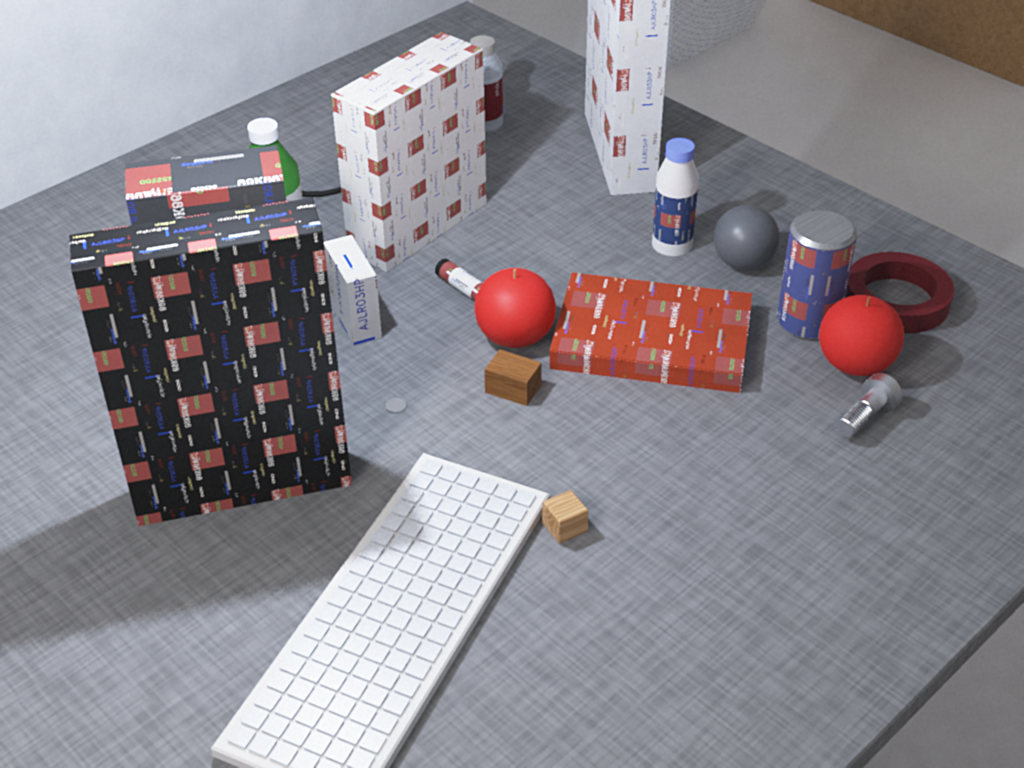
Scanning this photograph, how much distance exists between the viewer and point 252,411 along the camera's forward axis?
4.085 ft

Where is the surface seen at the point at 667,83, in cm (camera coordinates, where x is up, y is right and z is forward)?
(65.7, 34.0, 313.3)

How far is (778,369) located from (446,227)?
423 mm

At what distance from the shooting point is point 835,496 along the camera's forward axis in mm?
1321

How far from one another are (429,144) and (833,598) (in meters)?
0.65

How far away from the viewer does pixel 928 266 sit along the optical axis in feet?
5.06

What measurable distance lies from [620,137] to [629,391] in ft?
1.17

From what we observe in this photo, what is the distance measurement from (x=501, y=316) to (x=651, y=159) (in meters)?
0.35

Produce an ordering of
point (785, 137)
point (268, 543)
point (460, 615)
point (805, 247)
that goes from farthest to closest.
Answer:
point (785, 137) → point (805, 247) → point (268, 543) → point (460, 615)

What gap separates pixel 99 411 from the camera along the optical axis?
1414 millimetres

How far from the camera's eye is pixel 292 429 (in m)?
1.27

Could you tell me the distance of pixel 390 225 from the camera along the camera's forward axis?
5.085 feet

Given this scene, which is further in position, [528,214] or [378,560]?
[528,214]

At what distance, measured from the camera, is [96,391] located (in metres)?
1.44

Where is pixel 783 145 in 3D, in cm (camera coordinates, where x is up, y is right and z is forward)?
(49.0, 55.8, 294.1)

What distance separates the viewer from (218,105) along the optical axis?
1835 millimetres

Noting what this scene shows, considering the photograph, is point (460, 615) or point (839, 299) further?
point (839, 299)
